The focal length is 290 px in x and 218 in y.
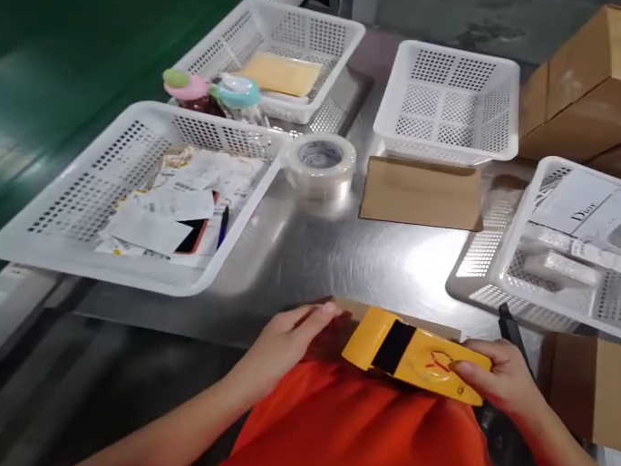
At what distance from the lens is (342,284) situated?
577 millimetres

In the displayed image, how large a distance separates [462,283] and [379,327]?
0.350m

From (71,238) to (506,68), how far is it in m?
1.014

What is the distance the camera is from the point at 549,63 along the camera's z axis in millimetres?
500

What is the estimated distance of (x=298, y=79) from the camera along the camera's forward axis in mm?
779

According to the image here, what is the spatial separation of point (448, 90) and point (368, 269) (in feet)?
2.148

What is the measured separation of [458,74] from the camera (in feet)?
2.088

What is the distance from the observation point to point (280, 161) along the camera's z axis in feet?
1.734

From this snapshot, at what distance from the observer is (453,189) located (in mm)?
596

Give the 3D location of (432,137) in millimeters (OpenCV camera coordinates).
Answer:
(298, -312, 643)

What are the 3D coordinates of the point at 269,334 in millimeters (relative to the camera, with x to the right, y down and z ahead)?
(-34, 126, 302)

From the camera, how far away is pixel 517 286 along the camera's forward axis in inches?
20.88

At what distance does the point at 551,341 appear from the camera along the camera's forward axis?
49.5 cm

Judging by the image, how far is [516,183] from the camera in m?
0.613

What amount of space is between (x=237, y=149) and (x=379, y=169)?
31.3cm

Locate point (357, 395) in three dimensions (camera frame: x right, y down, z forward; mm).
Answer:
(52, 221, 320)

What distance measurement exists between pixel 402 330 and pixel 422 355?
0.035m
